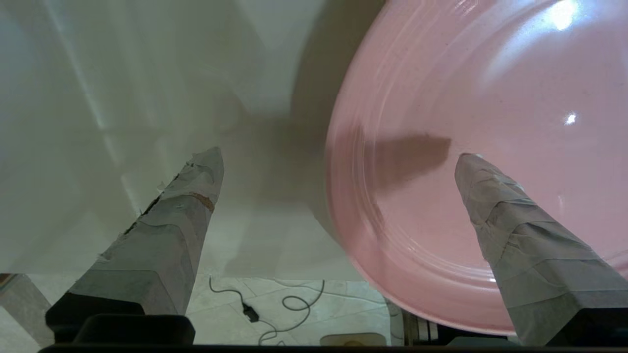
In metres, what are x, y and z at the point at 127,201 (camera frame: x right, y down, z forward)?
(-0.100, 0.011, 0.169)

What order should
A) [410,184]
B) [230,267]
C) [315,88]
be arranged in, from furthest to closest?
1. [230,267]
2. [410,184]
3. [315,88]

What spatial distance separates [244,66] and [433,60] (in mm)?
73

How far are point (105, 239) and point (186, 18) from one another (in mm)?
140

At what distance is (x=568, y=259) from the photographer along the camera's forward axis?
76 mm

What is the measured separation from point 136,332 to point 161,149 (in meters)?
0.10

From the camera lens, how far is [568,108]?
13.1cm

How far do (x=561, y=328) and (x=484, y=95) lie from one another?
0.299 ft

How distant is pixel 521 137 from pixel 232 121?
127 mm

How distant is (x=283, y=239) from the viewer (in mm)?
180

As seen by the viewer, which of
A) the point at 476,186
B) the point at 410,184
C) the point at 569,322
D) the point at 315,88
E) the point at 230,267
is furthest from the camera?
the point at 230,267

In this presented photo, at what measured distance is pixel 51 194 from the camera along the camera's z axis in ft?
0.56

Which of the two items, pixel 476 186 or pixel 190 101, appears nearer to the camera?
pixel 476 186

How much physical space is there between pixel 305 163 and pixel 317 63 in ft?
0.15

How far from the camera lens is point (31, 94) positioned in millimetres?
137

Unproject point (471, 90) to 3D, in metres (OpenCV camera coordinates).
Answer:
(0.063, -0.037, 0.128)

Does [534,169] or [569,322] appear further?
[534,169]

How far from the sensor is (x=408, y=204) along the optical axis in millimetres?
157

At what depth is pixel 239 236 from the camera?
18.0cm

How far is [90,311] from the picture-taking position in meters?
0.07

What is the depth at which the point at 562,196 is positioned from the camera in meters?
0.15

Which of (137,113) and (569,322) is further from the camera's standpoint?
(137,113)

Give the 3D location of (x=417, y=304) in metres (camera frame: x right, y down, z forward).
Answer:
(0.052, 0.063, 0.162)
